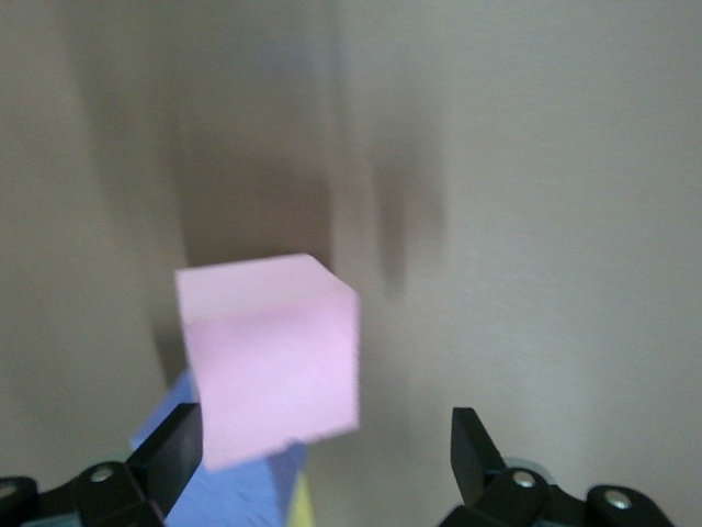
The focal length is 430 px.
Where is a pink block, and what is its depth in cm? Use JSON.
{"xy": [271, 323], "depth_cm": 14.9}
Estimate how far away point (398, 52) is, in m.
0.177
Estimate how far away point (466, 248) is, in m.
0.200
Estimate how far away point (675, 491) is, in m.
0.232
